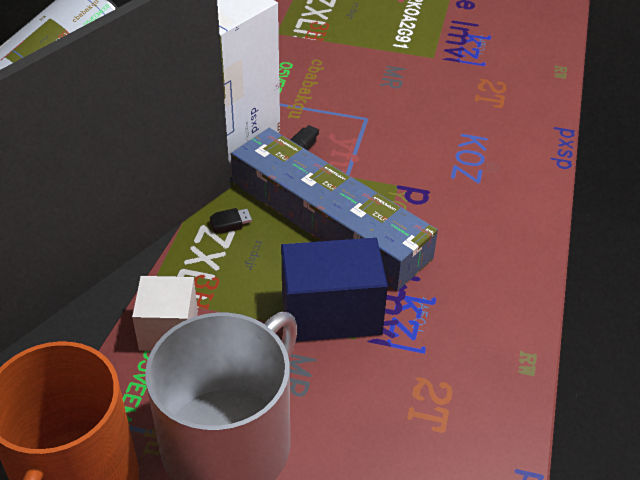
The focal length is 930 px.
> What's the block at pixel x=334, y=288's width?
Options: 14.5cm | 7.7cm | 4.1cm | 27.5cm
7.7cm
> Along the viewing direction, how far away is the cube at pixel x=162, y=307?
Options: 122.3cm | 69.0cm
69.0cm
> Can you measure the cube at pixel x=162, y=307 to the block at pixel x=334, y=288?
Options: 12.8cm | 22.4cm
12.8cm
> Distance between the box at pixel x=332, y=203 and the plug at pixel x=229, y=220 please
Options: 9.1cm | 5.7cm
9.1cm
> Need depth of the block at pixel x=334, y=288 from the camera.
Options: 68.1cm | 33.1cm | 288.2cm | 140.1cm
68.1cm
